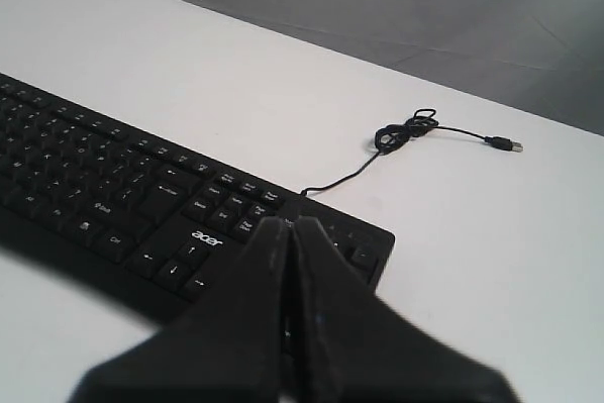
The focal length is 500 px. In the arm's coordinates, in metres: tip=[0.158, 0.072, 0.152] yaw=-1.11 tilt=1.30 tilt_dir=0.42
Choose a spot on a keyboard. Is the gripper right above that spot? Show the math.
Keyboard: pixel (112, 181)
Spot straight below the gripper: below the picture
Error right in the picture ≈ -0.103 m
Error up in the picture ≈ 0.205 m
Picture right, in the arm's axes = (cos(yaw), sin(yaw)) = (cos(-1.11), sin(-1.11)) = (0.445, -0.896)
Picture up, in the arm's axes = (-sin(yaw), cos(yaw)) = (0.896, 0.445)
Move = error right × picture right + error up × picture up = -0.103 × (0.445, -0.896) + 0.205 × (0.896, 0.445) = (0.138, 0.184) m
Target = tip + move = (0.158, 0.072) + (0.138, 0.184) = (0.296, 0.256) m
Distance to move = √(0.138² + 0.184²) = 0.230 m
Lined up (within 0.02 m)? 0.230 ≥ 0.02, so no
